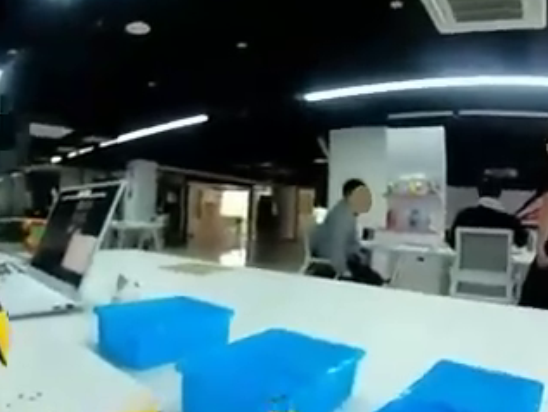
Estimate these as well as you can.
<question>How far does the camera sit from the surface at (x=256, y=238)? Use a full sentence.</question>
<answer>The distance from the camera to the surface at (x=256, y=238) is 4.71 meters.</answer>
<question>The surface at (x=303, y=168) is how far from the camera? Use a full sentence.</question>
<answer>The camera sees the surface at (x=303, y=168) at a depth of 5.00 meters.</answer>
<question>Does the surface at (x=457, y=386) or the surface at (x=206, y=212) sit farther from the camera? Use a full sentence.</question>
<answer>Between the surface at (x=206, y=212) and the surface at (x=457, y=386), the one that lies farther from the camera is the surface at (x=206, y=212).</answer>
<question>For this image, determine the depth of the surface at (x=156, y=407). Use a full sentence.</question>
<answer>Seen from the camera, the surface at (x=156, y=407) lies at a depth of 0.29 meters.</answer>
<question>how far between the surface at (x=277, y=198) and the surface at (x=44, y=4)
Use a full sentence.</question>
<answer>The 3D distance between the surface at (x=277, y=198) and the surface at (x=44, y=4) comes to 3.59 meters.</answer>
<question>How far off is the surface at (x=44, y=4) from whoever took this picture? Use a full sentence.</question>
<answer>The distance between the camera and the surface at (x=44, y=4) comes out to 2.27 meters.</answer>
